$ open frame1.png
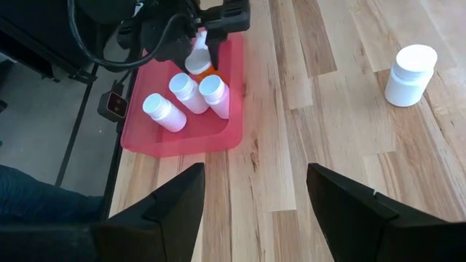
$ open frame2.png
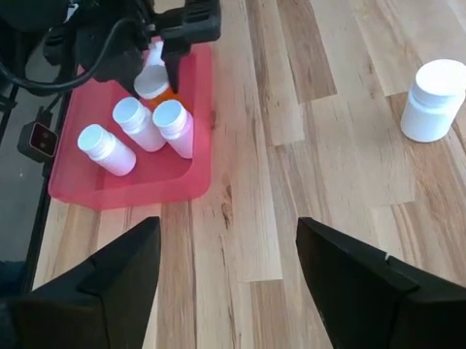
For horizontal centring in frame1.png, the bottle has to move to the left.
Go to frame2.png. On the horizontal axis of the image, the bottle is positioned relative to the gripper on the right.
